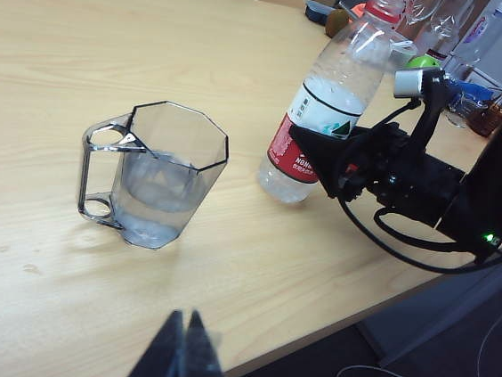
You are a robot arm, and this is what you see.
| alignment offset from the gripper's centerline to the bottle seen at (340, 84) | right by 11.5 cm, then down by 3.9 cm |
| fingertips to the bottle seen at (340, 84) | 33.1 cm |
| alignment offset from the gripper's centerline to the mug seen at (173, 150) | left by 3.7 cm, then down by 7.6 cm |
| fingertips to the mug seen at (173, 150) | 25.7 cm |
